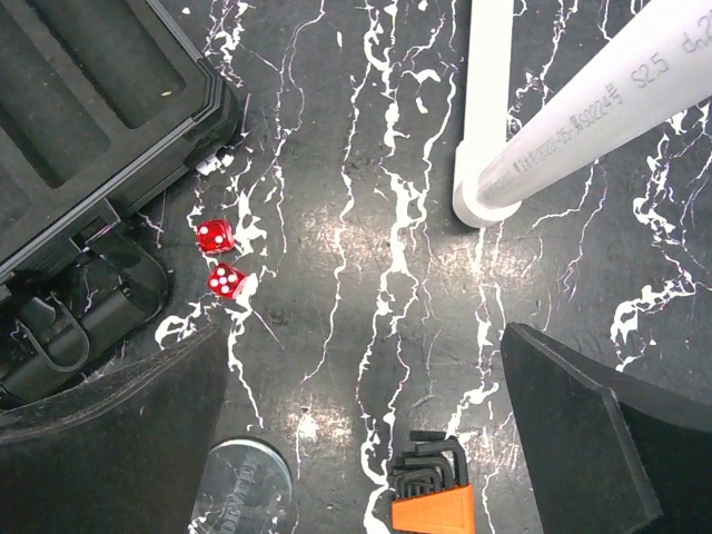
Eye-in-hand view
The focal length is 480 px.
I'd like the distance from the camera to the point at 591,427.
[A] 0.088 metres
[B] 0.134 metres
[C] 0.205 metres
-> A
How far is the point at 39,139 away from the point at 79,57?
[A] 0.034 metres
[B] 0.014 metres
[C] 0.053 metres
[D] 0.022 metres
-> C
Estimate how far from the lens the point at 620,120 is.
[A] 0.122 metres
[B] 0.259 metres
-> A
distance from camera to the point at 279,507?
[A] 0.138 metres
[B] 1.359 metres
[C] 0.296 metres
[D] 0.635 metres
-> C
